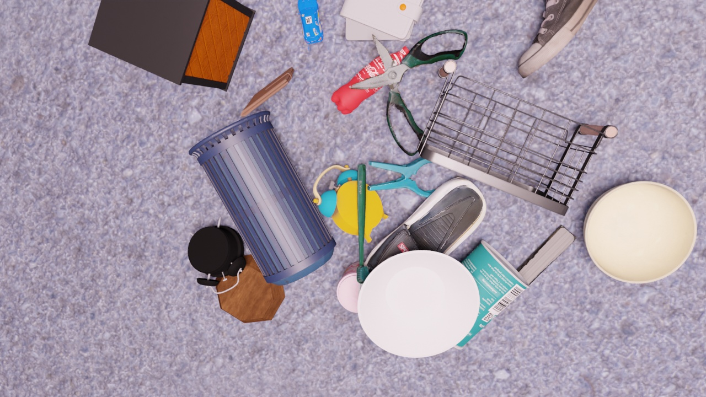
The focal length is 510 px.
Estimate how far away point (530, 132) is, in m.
0.654
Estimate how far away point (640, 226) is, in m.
0.725
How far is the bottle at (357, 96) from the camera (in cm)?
79.3
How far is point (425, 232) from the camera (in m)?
0.745
